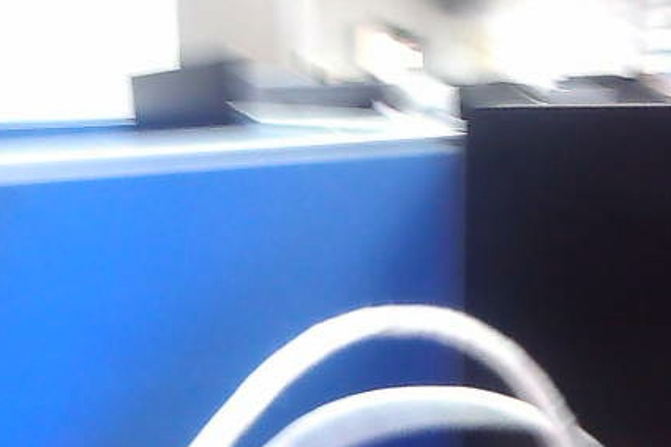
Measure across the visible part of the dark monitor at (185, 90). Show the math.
Physical span ≈ 8.9 cm
Edge pixels: (183, 68), (189, 124)
Span in the image = √((189 − 183)² + (124 − 68)²) = 56 px
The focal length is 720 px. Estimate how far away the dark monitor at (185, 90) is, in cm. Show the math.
Distance from the camera = focal length × physical span ÷ span in the image = 720 × 8.9 ÷ 56 = 114.4 cm
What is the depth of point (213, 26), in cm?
319.0
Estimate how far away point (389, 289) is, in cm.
80.4
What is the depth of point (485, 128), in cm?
46.6
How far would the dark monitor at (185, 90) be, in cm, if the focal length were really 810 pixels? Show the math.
Distance from the camera = focal length × physical span ÷ span in the image = 810 × 8.9 ÷ 56 = 128.7 cm
